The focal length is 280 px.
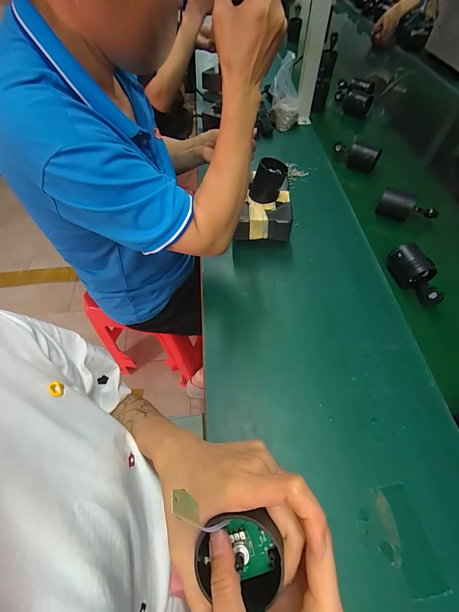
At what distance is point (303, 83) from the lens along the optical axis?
83.7 centimetres

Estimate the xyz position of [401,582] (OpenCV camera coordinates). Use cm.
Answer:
(18.8, 30.3, 30.6)

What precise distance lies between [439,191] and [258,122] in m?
0.823

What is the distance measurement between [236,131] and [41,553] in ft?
1.487

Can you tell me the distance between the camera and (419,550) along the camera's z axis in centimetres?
31.9

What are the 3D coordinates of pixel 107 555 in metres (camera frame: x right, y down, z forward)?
(-0.092, 0.187, 0.209)

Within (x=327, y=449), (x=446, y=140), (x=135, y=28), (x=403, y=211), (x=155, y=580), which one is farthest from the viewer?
(x=446, y=140)

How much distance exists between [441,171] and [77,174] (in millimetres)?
1362

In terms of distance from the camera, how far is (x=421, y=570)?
310mm

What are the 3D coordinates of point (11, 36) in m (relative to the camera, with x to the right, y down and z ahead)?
(-0.262, -0.324, 0.335)

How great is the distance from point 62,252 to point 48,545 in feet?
1.586

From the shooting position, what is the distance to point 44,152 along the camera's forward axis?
0.313m

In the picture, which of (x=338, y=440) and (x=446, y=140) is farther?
(x=446, y=140)

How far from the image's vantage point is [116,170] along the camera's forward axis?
1.159 ft

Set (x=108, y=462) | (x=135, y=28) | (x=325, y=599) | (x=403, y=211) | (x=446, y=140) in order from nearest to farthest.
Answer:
(x=325, y=599), (x=108, y=462), (x=135, y=28), (x=403, y=211), (x=446, y=140)

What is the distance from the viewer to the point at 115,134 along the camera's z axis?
1.197 feet

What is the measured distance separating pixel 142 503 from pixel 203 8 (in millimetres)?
1270

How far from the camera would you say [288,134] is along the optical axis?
857mm

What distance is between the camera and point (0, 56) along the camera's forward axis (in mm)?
339

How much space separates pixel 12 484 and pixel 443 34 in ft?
6.106

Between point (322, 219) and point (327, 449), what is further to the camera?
point (322, 219)

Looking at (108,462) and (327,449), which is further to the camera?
(327,449)

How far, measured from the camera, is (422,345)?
1.046 metres
